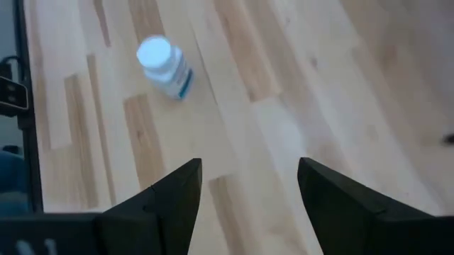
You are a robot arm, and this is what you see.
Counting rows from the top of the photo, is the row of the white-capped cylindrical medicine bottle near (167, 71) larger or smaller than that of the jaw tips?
smaller
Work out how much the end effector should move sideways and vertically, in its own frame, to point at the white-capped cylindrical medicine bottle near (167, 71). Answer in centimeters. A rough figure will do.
left by 9 and up by 3
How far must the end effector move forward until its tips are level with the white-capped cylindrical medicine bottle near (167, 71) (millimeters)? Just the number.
179
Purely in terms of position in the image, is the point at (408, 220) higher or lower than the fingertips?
lower
